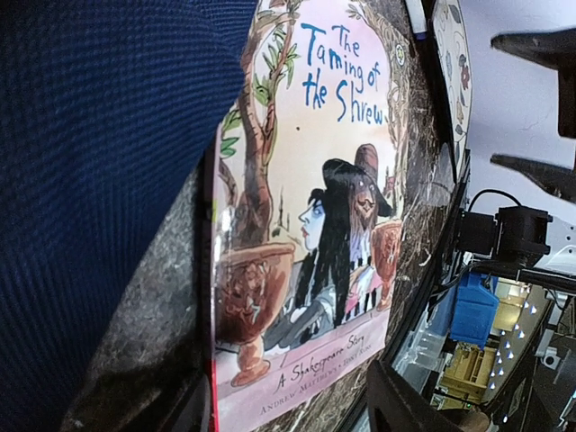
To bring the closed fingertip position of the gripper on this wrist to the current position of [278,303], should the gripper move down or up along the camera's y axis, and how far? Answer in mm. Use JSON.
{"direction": "up", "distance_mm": 22}

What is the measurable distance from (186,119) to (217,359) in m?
0.075

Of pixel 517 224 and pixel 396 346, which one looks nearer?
pixel 396 346

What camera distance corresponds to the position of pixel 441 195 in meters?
0.343

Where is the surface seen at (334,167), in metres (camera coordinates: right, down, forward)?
(0.022, -0.020, 0.122)

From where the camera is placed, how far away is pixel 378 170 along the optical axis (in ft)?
0.486

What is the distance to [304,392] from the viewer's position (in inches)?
5.32

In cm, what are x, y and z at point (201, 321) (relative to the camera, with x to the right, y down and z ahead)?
(-2.6, 3.4, 9.4)

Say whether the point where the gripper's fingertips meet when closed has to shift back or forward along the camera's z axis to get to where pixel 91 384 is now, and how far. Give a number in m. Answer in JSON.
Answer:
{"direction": "back", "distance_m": 0.027}

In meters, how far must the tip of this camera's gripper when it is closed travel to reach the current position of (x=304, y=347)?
0.036

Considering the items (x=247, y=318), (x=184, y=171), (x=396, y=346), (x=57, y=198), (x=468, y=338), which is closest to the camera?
(x=57, y=198)

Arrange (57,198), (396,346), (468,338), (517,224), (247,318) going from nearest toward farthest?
(57,198) → (247,318) → (396,346) → (517,224) → (468,338)

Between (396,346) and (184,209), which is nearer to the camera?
(184,209)

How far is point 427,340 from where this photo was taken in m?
0.462

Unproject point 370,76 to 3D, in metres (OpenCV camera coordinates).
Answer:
(0.043, -0.068, 0.134)

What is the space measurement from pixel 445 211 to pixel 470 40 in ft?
1.090

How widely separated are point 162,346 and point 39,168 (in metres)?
0.063

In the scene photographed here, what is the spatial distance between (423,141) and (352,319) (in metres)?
0.179

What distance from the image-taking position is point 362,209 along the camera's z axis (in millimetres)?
142

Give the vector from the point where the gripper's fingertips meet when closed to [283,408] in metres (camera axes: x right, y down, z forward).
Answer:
(-0.001, 0.035, 0.034)

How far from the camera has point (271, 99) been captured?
0.093 metres

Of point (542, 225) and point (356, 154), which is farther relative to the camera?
point (542, 225)

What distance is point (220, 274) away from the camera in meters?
0.090

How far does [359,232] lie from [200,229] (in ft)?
0.269

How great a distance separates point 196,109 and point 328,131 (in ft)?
0.206

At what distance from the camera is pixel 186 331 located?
0.090m

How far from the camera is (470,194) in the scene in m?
0.607
